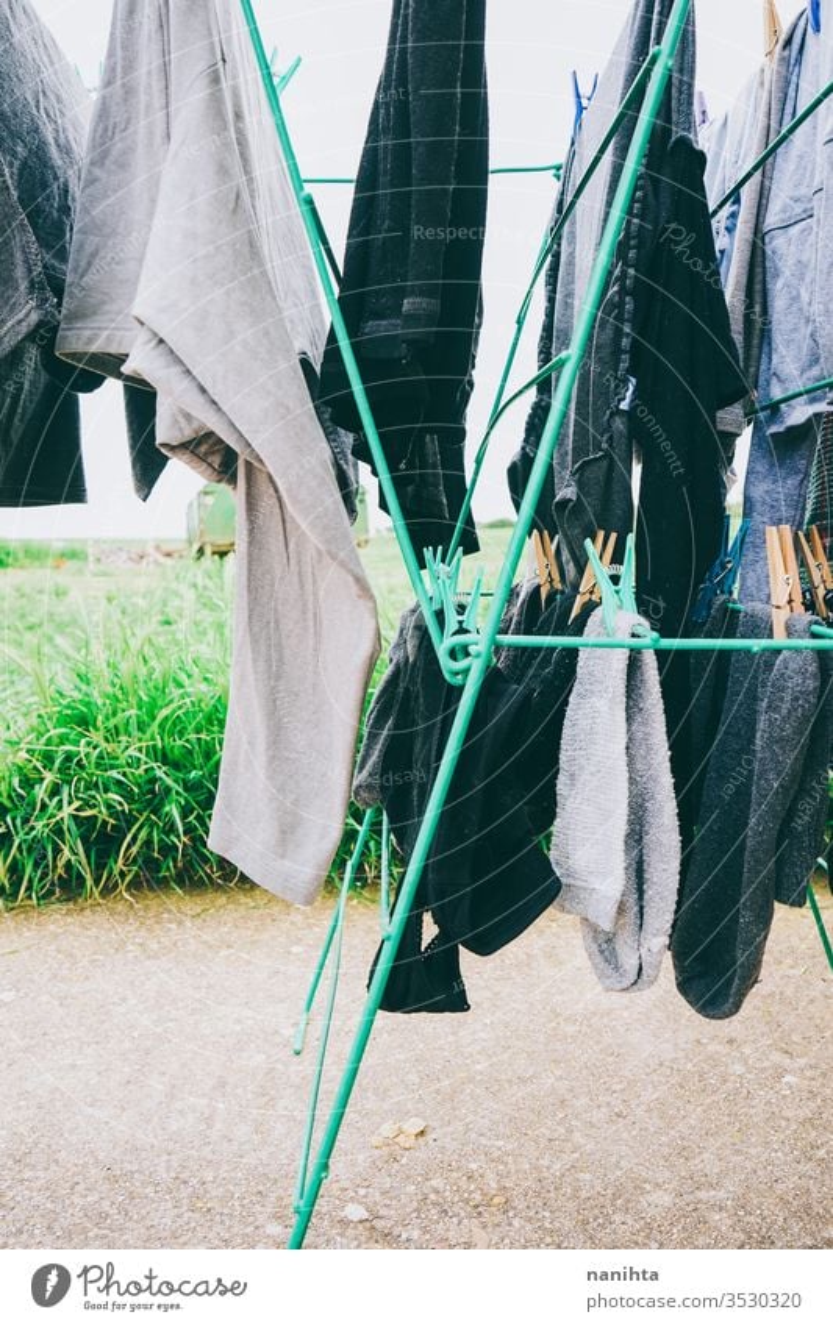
[INFO] the light gray cloth at [619, 812] breadth: 0.07 m
[INFO] the light gray cloth at [619, 812] longest dimension: 0.23 m
[INFO] the clothespin on garment at [782, 578] long side: 0.07 m
